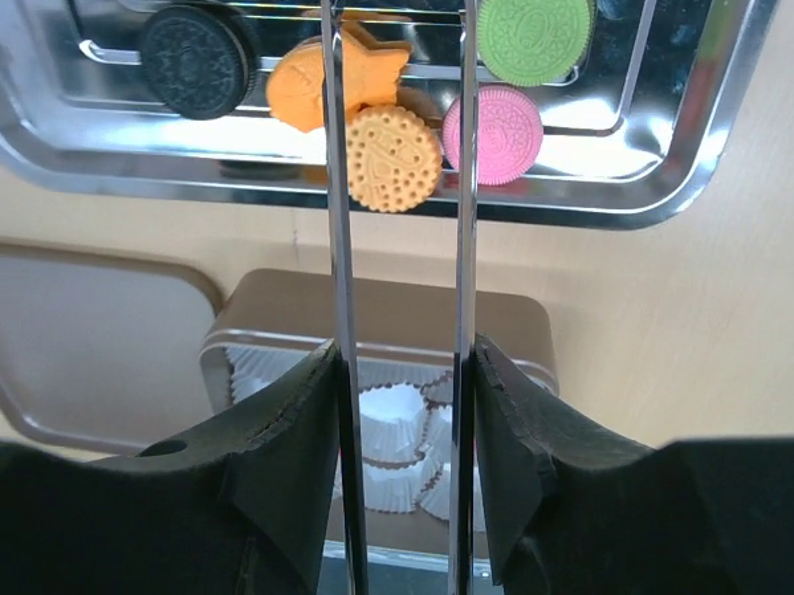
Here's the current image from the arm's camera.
- forward fingertip travel left to the orange cookie: 10.6 cm
- left/right shift for the orange cookie: 0.8 cm left
